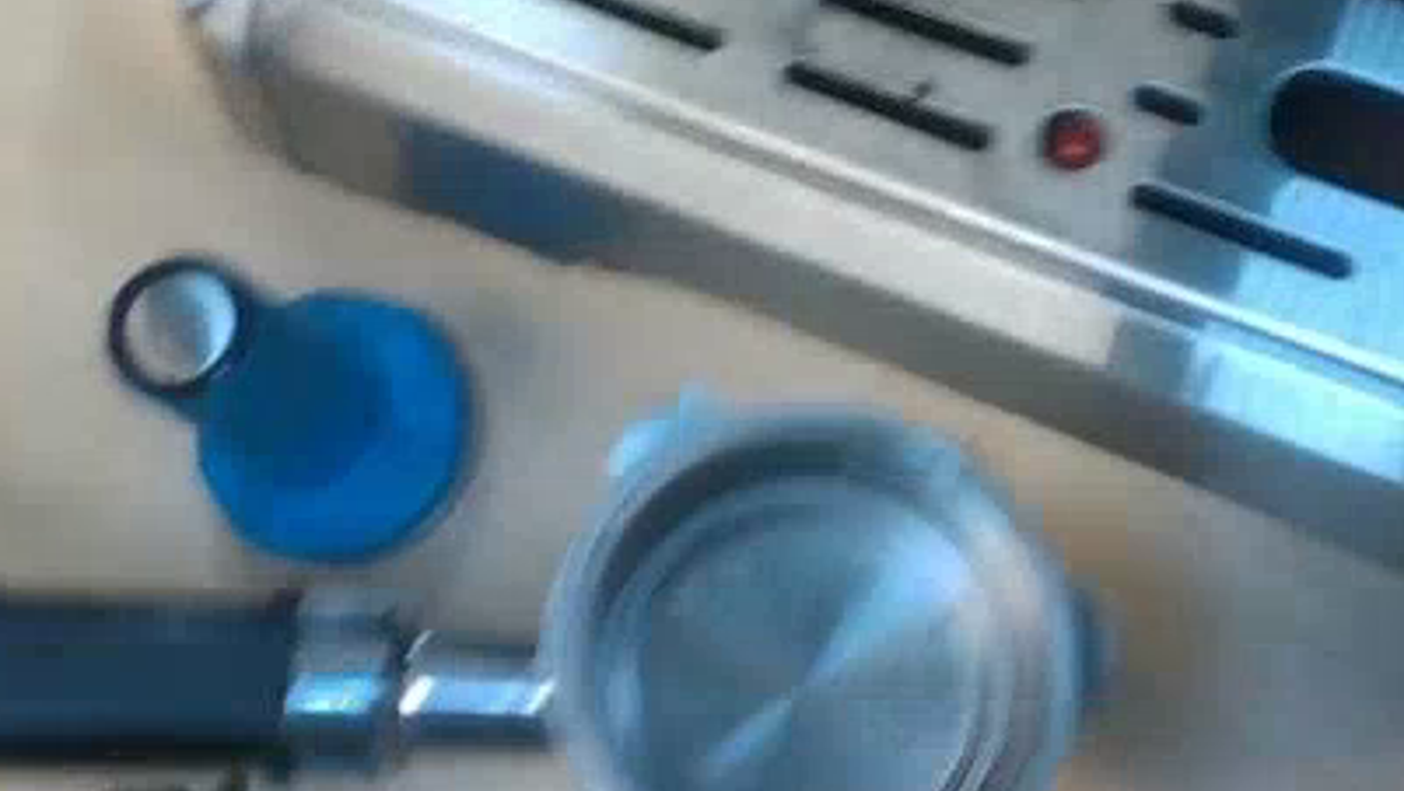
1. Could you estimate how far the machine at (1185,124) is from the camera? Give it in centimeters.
Approximately 33.9 cm.
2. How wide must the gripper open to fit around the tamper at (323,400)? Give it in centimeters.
About 4.9 cm.
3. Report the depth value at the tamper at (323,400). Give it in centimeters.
Roughly 36.3 cm.
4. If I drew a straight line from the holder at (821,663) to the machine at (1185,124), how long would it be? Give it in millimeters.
Estimated: 113 mm.
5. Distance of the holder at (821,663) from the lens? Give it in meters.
It's 0.278 m away.
